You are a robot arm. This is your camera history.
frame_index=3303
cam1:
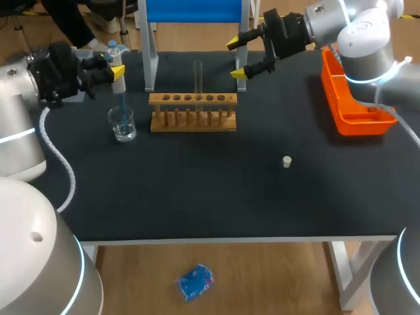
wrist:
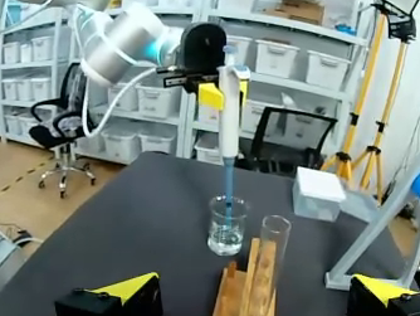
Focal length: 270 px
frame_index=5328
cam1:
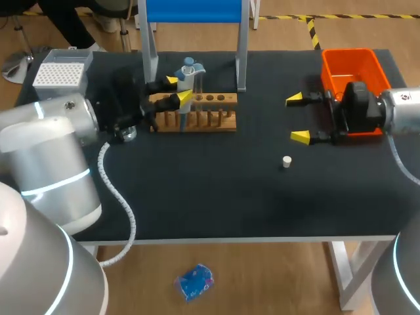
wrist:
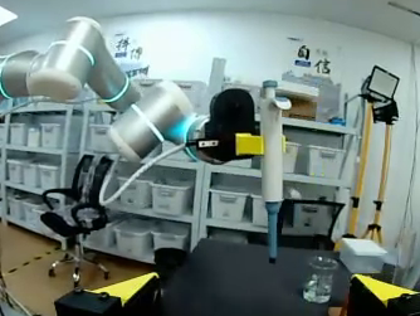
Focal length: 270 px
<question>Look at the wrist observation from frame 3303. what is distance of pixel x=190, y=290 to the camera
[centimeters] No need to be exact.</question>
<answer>35 cm</answer>
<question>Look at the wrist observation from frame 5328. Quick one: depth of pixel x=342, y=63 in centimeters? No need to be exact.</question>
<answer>234 cm</answer>
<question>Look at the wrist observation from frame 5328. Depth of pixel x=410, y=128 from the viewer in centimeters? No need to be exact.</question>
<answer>217 cm</answer>
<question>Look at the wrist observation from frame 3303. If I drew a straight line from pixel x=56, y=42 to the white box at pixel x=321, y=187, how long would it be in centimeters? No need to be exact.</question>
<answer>251 cm</answer>
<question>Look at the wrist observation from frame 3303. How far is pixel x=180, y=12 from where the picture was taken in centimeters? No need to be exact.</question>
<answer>172 cm</answer>
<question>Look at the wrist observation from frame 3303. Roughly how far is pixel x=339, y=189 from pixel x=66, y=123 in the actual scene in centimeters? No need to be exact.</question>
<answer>180 cm</answer>
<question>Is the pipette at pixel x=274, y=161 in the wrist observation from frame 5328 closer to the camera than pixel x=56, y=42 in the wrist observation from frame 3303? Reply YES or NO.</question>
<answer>YES</answer>
